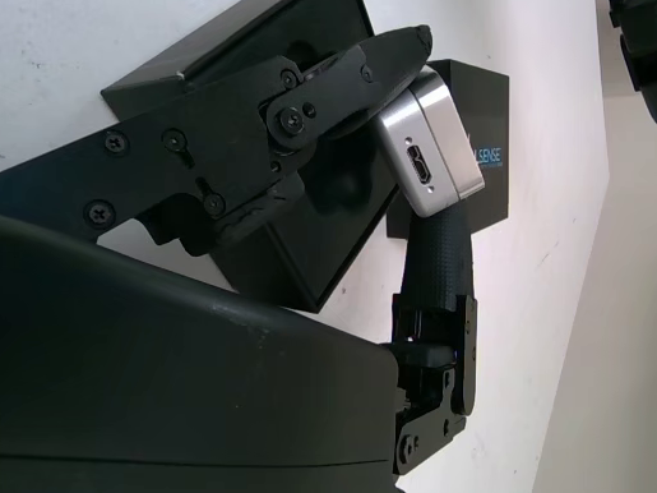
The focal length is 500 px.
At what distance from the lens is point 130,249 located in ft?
0.506

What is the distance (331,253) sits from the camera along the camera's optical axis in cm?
17.0

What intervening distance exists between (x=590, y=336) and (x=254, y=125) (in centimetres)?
101.4

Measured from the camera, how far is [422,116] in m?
0.124

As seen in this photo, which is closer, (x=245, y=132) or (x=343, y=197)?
(x=245, y=132)

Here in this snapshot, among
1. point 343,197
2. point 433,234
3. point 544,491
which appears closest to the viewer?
point 433,234

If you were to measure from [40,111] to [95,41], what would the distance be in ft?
0.084

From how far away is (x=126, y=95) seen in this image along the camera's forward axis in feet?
0.442

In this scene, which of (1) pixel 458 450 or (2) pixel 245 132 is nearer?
(2) pixel 245 132

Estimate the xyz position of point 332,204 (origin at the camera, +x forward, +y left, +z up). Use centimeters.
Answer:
(17.0, -0.1, 1.4)

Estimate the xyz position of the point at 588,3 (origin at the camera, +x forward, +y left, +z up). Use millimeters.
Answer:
(624, -343, 321)

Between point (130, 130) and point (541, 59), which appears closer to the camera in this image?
point (130, 130)

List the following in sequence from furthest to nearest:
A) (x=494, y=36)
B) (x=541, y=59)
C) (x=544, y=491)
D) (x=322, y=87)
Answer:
(x=544, y=491) → (x=541, y=59) → (x=494, y=36) → (x=322, y=87)

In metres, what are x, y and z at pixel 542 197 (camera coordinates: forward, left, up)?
(0.518, -0.228, 0.052)

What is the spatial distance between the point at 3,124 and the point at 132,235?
4.4 cm

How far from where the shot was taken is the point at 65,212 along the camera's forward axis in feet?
0.232

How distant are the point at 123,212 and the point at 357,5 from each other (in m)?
0.130

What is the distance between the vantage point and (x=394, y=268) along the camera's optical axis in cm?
28.0

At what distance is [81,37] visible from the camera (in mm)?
137

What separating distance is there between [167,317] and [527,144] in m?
0.460

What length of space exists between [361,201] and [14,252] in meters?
0.139

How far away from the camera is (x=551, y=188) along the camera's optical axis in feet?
1.770

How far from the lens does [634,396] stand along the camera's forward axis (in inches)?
32.86
